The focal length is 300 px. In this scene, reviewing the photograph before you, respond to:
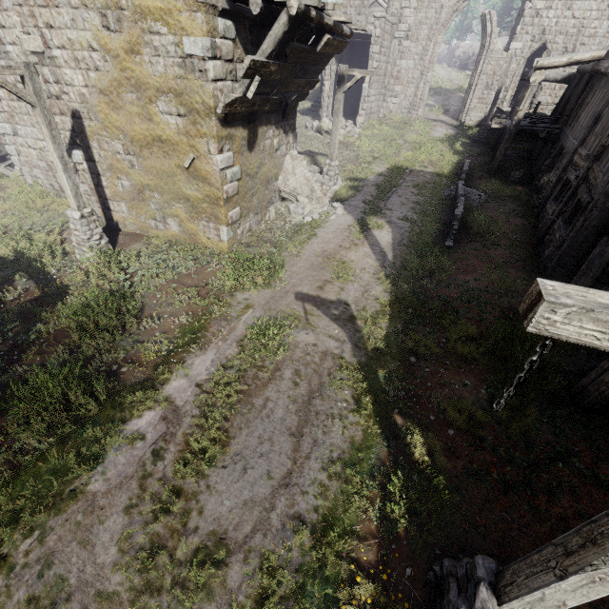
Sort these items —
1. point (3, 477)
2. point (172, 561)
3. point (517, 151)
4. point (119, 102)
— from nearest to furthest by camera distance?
point (172, 561) → point (3, 477) → point (119, 102) → point (517, 151)

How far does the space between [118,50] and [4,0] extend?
5652 millimetres

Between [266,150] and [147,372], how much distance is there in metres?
8.58

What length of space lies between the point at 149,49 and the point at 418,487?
36.5 ft

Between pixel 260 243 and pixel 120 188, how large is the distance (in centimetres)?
505

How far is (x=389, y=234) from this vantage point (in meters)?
11.4

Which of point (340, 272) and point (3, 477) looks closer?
point (3, 477)

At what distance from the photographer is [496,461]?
17.8ft

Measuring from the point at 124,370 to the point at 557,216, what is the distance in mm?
14081

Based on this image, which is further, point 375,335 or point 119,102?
point 119,102

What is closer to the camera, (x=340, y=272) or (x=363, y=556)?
(x=363, y=556)

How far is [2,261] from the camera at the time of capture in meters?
10.1

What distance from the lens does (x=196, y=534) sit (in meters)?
4.35

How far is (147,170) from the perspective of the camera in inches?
378

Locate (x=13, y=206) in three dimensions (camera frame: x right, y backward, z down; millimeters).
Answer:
(-12829, -13438, -4346)

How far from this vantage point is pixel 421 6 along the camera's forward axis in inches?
883

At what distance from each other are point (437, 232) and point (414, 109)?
65.2 feet

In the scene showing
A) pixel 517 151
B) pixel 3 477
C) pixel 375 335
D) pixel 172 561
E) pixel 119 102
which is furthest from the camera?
pixel 517 151

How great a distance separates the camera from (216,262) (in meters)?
9.67

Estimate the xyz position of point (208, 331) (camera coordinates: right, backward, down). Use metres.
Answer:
(-2.35, -7.48, 0.67)

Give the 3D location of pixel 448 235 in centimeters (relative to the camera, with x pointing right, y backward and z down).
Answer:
(537, -1134, -257)

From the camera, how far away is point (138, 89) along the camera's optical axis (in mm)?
8219

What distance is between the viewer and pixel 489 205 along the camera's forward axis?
14.1 meters
